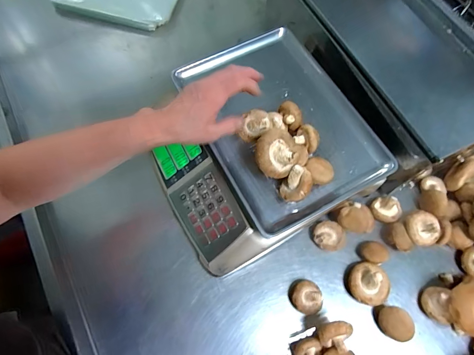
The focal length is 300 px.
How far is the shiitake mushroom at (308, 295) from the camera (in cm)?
48.3
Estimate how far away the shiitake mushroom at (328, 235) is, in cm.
52.0
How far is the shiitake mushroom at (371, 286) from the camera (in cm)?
48.2
